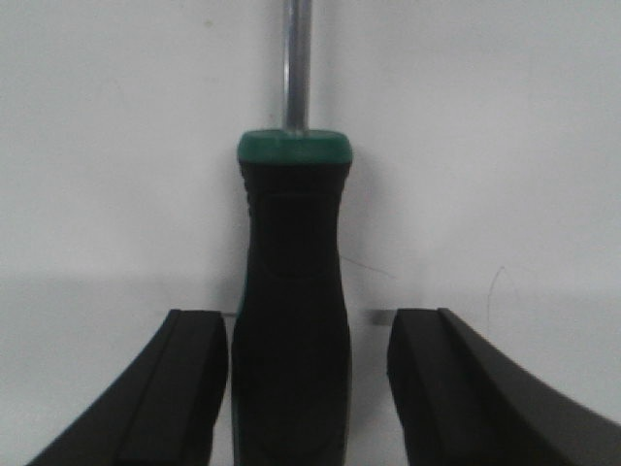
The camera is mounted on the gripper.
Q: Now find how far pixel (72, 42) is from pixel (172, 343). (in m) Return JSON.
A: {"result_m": 0.083}
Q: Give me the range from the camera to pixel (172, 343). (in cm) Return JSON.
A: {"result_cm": 9.4}
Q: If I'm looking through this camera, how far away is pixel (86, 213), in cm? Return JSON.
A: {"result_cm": 13.7}
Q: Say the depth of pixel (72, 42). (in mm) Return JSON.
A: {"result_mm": 124}
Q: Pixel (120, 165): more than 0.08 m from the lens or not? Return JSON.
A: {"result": true}
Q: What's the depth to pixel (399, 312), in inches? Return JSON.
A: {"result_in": 4.4}
